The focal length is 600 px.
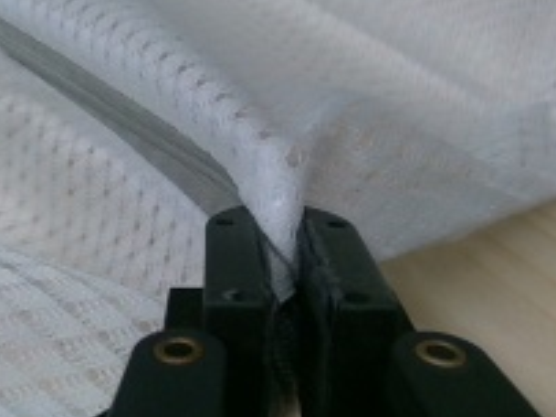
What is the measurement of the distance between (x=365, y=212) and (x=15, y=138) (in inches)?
4.21

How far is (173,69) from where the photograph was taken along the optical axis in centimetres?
14.6

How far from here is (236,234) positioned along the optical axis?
92 mm

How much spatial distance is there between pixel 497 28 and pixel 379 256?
3.65 inches

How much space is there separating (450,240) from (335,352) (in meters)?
0.072

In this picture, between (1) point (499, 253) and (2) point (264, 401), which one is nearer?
(2) point (264, 401)

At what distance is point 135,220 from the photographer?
149mm

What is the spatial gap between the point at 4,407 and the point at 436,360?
0.091 meters

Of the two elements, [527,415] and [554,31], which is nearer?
[527,415]

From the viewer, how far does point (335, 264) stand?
0.084 meters

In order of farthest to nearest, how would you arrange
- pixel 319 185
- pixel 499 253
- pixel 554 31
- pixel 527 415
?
pixel 554 31, pixel 499 253, pixel 319 185, pixel 527 415

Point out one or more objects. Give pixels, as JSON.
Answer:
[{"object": "mesh bag", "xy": [458, 17]}]

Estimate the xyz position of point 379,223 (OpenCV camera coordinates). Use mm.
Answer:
(22, 3, 134)

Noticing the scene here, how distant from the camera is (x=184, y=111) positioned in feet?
0.448

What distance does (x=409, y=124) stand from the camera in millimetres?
153

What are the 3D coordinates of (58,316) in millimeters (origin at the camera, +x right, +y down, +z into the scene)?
(-51, 25, 134)

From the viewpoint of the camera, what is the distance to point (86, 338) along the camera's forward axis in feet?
0.420

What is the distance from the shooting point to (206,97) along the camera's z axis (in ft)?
0.433
